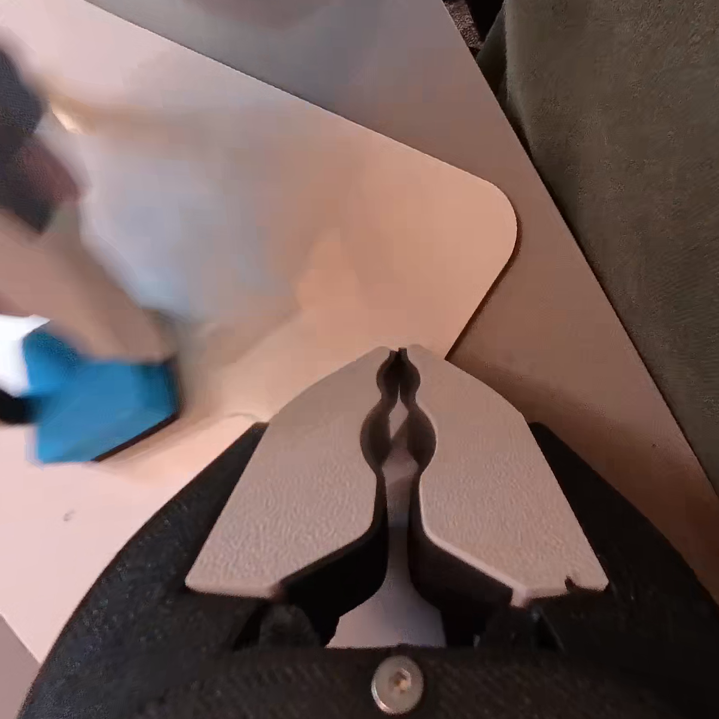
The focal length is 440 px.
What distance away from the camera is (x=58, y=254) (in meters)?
0.121

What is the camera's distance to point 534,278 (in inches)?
5.59

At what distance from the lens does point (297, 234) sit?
0.573ft

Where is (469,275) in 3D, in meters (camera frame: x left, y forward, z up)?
(-0.038, 0.149, 0.028)

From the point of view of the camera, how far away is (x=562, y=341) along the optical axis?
0.441ft

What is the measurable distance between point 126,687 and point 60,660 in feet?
0.035

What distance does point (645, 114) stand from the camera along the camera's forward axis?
0.108m

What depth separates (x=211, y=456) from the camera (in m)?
0.164

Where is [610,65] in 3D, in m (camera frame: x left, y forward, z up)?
(-0.068, 0.116, 0.078)

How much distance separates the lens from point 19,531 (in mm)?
183

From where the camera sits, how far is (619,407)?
0.408 ft

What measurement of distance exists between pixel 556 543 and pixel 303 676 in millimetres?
42

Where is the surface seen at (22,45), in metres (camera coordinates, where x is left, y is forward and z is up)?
(0.171, 0.254, 0.160)

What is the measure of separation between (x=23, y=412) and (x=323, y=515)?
0.459 ft

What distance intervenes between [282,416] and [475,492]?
4.5cm

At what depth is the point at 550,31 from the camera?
0.445 feet
